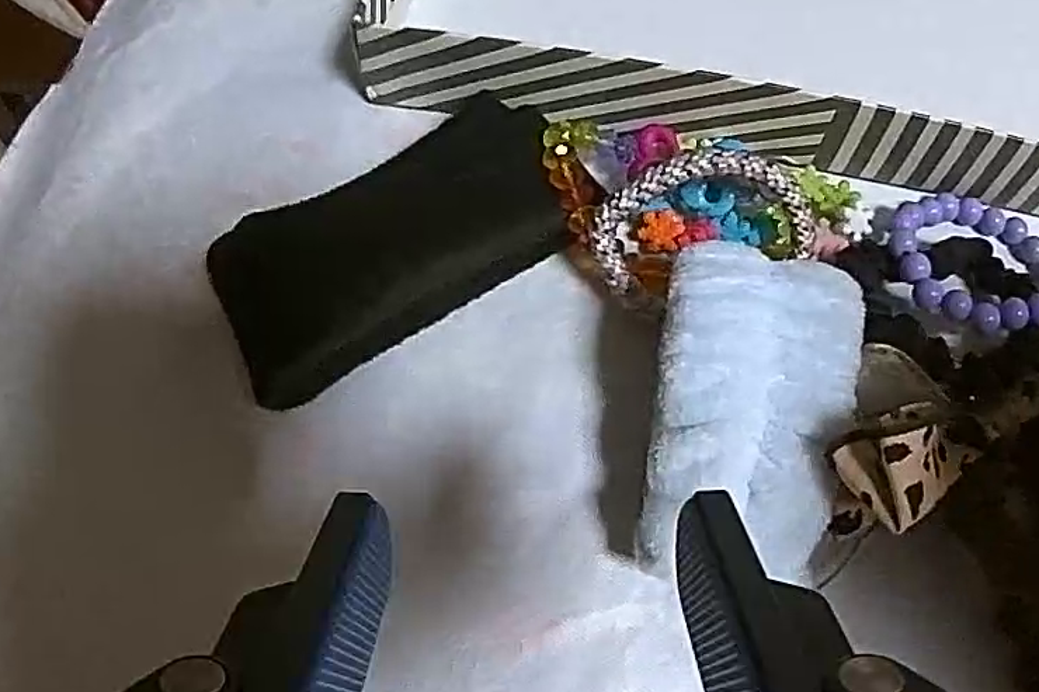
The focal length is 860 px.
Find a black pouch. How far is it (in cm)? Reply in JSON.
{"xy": [395, 251], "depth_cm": 22.2}
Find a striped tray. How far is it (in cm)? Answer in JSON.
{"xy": [605, 80], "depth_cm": 24.9}
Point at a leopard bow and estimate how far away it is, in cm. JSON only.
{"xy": [927, 445], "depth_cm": 17.6}
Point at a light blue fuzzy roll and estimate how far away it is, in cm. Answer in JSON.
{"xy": [747, 389], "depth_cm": 19.2}
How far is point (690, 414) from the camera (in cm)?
19.2
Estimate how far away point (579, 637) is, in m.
0.200
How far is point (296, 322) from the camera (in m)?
0.214
